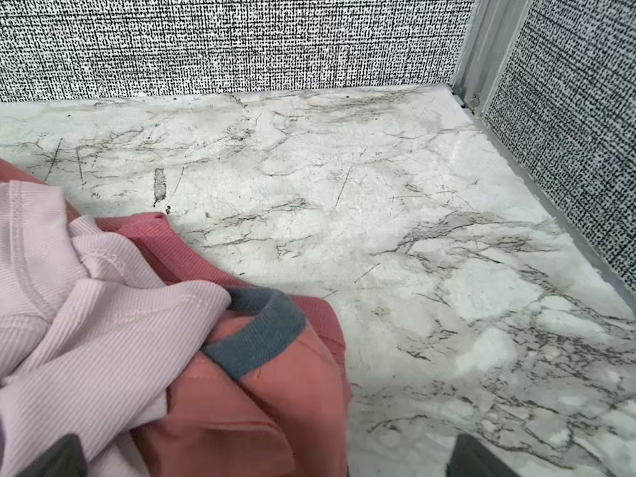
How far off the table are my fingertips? 7.7 centimeters
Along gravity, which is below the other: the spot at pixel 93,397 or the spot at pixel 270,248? the spot at pixel 270,248
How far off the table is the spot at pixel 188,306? 6.7 centimeters
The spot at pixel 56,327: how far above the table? 6.2 centimeters
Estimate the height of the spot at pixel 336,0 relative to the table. 6.5 centimeters
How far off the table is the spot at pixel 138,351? 6.4 centimeters
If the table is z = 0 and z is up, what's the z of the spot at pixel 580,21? 7.3 centimeters
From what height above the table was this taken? 18.1 centimeters
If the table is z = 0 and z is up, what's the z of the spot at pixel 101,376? 6.2 centimeters
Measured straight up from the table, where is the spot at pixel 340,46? 2.3 centimeters
